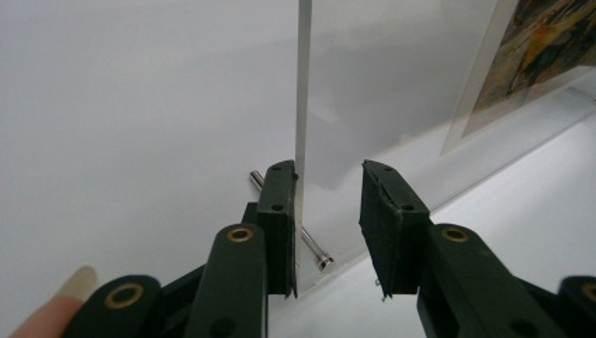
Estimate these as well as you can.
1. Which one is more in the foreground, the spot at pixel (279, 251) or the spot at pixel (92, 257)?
The spot at pixel (279, 251)
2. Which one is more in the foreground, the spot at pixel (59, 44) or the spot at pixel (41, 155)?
The spot at pixel (41, 155)
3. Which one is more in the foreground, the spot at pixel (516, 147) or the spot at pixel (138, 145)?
The spot at pixel (138, 145)
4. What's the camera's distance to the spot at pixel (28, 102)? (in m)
0.178 m
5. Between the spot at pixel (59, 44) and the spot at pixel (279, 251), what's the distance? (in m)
0.233 m
